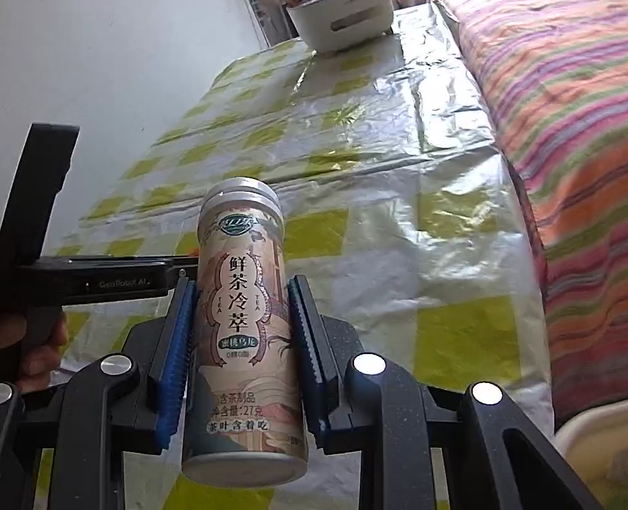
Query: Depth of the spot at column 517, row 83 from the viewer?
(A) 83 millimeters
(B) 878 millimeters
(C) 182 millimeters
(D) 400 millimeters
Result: (D) 400 millimeters
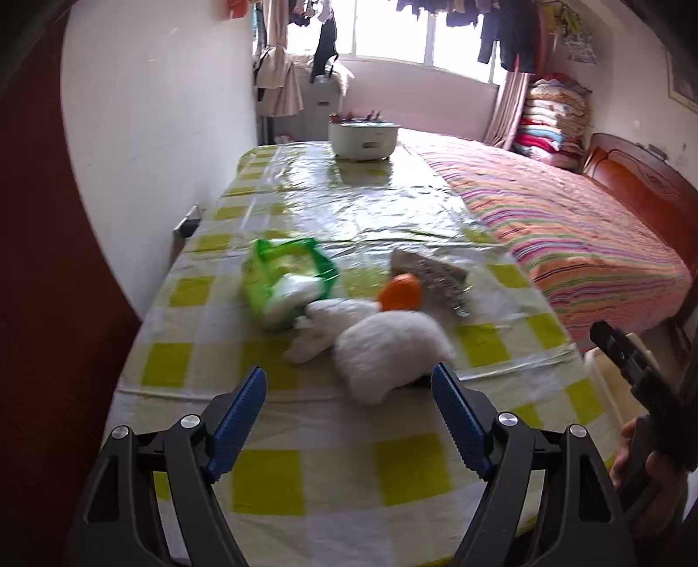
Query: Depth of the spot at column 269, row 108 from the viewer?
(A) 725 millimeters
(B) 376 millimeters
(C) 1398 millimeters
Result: (C) 1398 millimeters
